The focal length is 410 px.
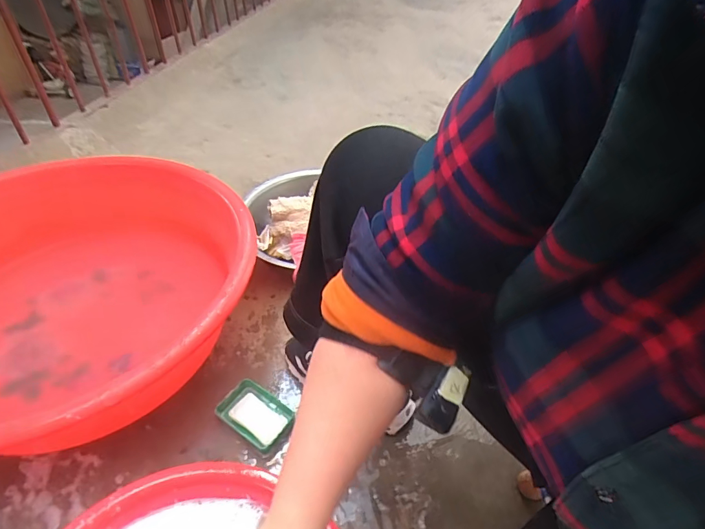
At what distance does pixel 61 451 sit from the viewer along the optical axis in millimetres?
639

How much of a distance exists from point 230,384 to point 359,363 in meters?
0.499

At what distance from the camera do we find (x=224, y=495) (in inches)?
20.30

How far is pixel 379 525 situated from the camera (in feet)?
1.904

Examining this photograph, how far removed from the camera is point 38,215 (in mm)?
913

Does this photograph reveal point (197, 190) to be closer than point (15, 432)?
No

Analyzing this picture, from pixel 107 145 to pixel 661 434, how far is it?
1517mm

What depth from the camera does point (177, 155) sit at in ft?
4.521

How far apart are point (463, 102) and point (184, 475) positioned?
523mm

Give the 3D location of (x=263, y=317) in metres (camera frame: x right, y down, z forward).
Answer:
(-0.182, 0.109, 0.847)

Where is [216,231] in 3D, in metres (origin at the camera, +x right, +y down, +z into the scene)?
(-0.277, -0.067, 0.846)

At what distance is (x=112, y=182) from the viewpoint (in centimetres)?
92.8

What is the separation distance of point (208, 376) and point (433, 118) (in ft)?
4.408

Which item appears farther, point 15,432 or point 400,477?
point 400,477

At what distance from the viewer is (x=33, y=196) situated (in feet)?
2.944

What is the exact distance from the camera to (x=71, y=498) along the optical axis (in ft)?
1.963

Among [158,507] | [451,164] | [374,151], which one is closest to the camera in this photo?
[451,164]

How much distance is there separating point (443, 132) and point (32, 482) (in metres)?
0.760

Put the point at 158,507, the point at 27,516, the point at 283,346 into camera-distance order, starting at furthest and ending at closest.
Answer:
the point at 283,346 → the point at 27,516 → the point at 158,507

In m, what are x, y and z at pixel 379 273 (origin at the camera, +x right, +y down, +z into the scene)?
(0.020, 0.006, 0.299)

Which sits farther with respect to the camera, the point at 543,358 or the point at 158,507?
the point at 158,507

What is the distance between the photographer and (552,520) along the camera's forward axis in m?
0.328

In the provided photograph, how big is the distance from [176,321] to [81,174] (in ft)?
1.328
